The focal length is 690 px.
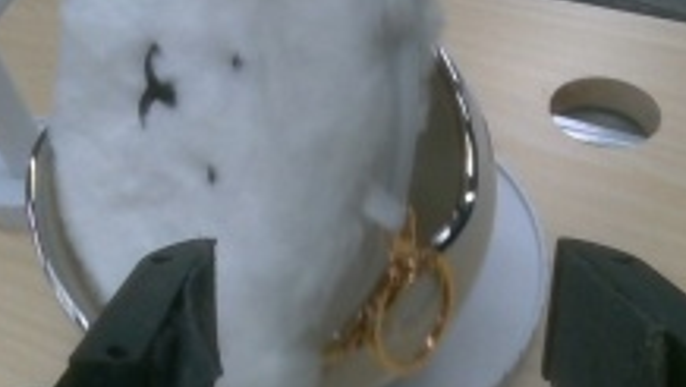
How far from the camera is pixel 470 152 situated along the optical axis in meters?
0.18

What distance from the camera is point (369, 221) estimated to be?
0.432 ft

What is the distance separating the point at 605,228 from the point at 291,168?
0.627ft

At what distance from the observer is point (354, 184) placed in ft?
0.41

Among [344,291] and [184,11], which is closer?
[344,291]

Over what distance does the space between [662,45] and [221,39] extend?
27.4 centimetres

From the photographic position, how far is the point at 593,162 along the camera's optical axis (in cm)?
30.5

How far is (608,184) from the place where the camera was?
0.30m

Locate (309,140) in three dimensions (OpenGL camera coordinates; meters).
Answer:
(-0.006, 0.009, -0.125)

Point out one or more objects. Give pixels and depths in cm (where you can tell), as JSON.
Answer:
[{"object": "shiny silver bowl", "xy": [473, 187], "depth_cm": 17.4}, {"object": "plush", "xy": [262, 102]}]

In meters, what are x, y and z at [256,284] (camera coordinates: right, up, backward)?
(-0.018, -0.019, -0.139)

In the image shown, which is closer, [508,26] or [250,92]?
[250,92]

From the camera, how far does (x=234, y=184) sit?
6.16 inches

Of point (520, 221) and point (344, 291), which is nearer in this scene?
point (344, 291)

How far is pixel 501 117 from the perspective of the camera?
0.33 m

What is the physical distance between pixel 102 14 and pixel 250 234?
7.9 centimetres

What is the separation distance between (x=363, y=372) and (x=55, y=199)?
0.10 metres

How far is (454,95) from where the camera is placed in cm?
18.2
